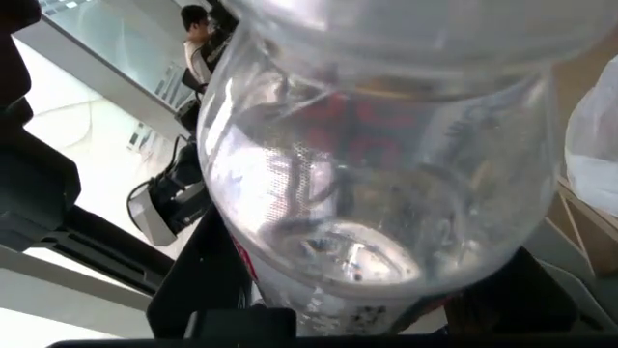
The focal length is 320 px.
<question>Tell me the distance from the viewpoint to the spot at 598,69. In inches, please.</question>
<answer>23.6 in</answer>
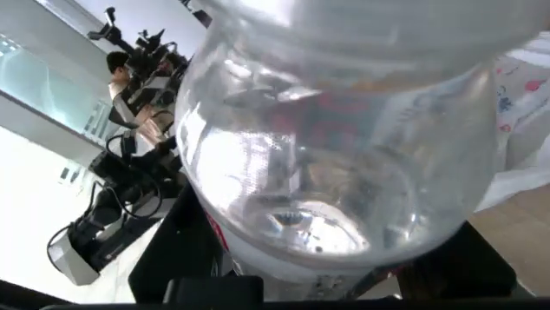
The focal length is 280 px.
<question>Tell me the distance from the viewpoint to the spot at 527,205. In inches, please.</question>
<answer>17.5 in</answer>
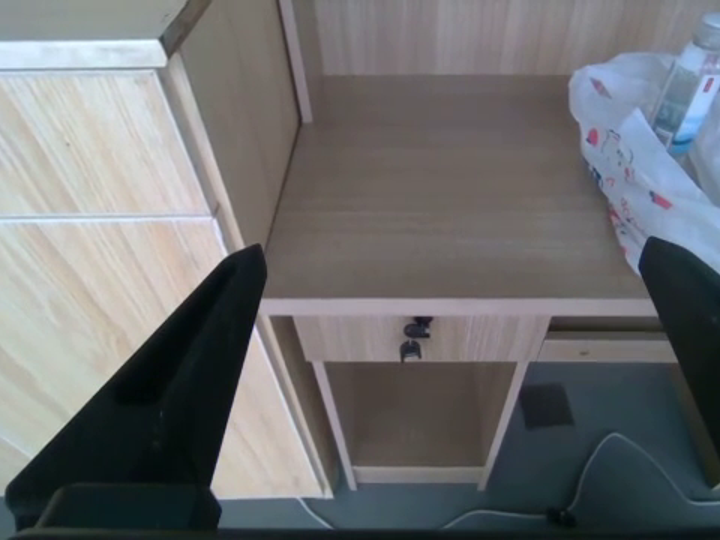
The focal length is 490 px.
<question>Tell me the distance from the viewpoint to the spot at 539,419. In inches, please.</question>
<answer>43.8 in</answer>
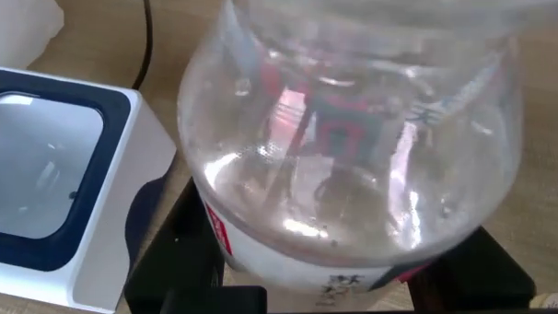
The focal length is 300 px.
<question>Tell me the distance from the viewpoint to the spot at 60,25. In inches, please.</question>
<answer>10.2 in</answer>
